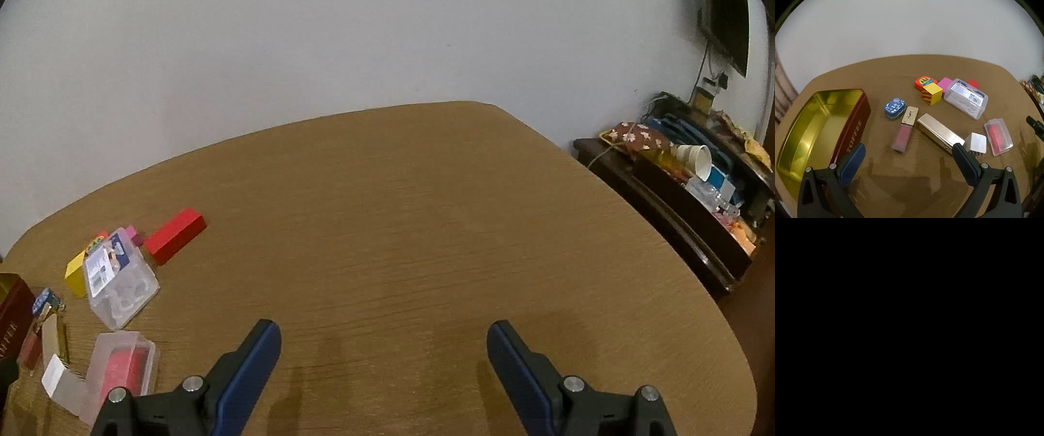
**Question:** Can you tell if the pink block @ (945, 83) is more than 50 cm away from the camera? Yes or no?
**Answer:** no

**Question:** How far into the scene is the yellow block @ (933, 93), counting from the camera? A rough figure will do.
**Answer:** around 20 cm

**Question:** How far from the camera would you say the pink lip gloss @ (905, 129) is? A rough figure will do.
**Answer:** around 17 cm

**Question:** For my depth test, please say which of the spot at (963, 170) and the blue patterned case @ (895, 108) is the farther object.
**Answer:** the blue patterned case @ (895, 108)

**Question:** What distance is the spot at (871, 86) from the camera at? A rough figure will do.
**Answer:** around 26 cm

